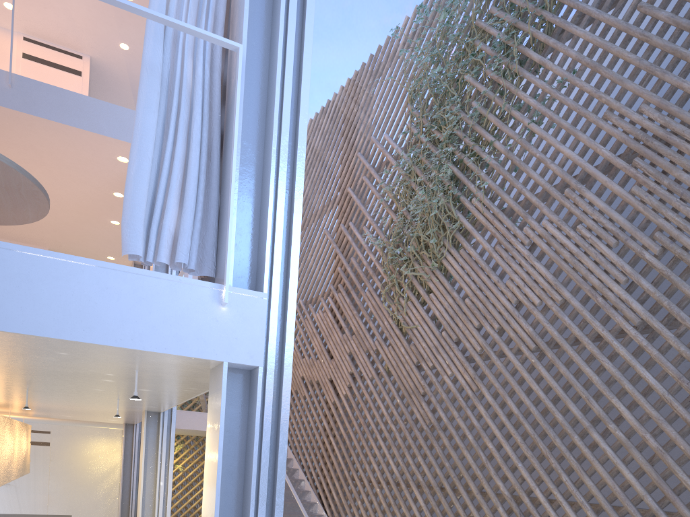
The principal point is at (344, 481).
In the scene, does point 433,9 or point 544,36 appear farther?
point 433,9

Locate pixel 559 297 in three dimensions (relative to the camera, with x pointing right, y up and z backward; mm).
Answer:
(1011, 868, -2612)

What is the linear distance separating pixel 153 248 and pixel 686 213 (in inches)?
79.2

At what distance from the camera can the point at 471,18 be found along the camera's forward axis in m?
3.30

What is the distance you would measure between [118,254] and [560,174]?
133 inches

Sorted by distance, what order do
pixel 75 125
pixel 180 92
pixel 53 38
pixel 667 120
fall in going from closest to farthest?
pixel 180 92, pixel 667 120, pixel 75 125, pixel 53 38

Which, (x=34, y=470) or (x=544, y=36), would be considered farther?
(x=34, y=470)

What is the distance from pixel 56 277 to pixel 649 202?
2274mm

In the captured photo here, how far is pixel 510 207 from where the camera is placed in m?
2.98

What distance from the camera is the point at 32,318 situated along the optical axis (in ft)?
3.46

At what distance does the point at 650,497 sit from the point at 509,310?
3.99 ft

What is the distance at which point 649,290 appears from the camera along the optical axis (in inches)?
88.2

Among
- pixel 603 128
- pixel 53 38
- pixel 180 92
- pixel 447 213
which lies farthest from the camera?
pixel 53 38

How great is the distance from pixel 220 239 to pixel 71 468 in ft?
18.3

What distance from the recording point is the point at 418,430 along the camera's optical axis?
3.49 meters

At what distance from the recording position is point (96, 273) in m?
1.10

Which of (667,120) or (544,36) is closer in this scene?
(667,120)

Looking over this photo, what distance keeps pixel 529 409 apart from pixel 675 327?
2.28 ft

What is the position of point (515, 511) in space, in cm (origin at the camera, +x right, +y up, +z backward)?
(85, -15, -278)

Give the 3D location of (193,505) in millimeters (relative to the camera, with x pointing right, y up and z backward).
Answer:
(-1887, -307, -6885)

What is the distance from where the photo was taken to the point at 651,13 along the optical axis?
2278 millimetres

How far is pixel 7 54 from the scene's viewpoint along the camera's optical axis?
3.67 m

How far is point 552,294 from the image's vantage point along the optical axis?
264cm
